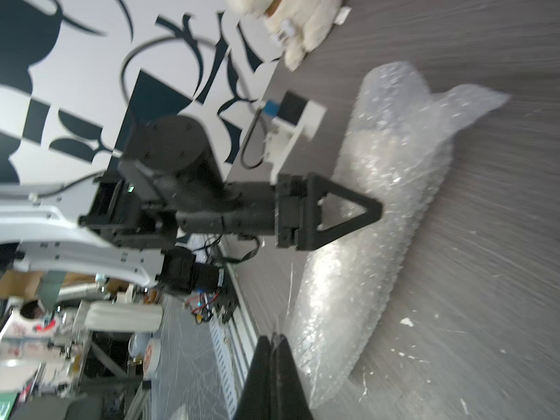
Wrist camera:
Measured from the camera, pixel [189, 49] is sixty-one centimetres away.
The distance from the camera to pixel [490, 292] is nineteen centimetres.
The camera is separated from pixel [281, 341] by nine centimetres.
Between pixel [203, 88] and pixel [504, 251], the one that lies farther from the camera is pixel [203, 88].
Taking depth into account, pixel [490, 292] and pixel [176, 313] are eighty-three centimetres apart.
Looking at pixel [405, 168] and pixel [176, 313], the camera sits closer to pixel [405, 168].
